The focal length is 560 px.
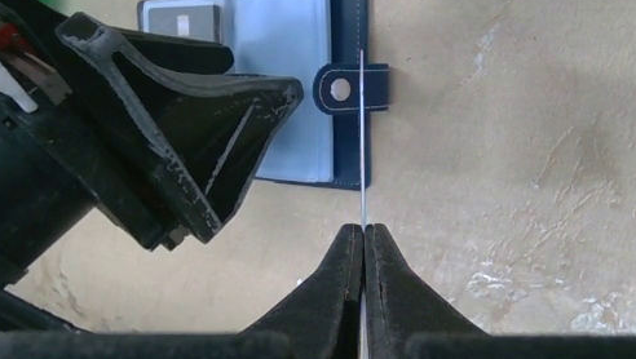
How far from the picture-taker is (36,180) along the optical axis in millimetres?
191

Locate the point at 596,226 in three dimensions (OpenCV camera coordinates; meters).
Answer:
(0.115, 0.019, 0.221)

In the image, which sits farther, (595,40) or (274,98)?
(274,98)

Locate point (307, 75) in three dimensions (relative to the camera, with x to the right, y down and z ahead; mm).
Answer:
(-5, -51, 277)

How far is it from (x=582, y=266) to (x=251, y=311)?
0.195 metres

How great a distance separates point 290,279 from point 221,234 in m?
0.055

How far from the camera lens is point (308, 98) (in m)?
0.279

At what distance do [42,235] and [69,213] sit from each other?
0.43 inches

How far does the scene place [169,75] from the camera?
0.193 m

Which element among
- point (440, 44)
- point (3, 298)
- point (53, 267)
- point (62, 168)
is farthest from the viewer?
point (3, 298)

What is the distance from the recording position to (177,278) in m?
0.378

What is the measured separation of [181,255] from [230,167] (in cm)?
14.7

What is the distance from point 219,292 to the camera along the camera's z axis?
357 mm

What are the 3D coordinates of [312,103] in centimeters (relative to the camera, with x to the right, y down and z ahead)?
(-0.2, -3.7, 27.8)

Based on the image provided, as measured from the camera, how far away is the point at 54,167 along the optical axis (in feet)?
0.629

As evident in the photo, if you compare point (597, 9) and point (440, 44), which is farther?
point (440, 44)

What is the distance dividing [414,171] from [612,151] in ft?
0.290

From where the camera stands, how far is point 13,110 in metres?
0.172

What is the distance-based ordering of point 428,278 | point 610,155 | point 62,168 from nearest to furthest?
1. point 62,168
2. point 610,155
3. point 428,278

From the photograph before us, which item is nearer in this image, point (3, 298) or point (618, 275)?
point (618, 275)

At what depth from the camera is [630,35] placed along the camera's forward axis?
0.203 m

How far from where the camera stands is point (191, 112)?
214mm

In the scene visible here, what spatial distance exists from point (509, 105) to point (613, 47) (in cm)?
4.6
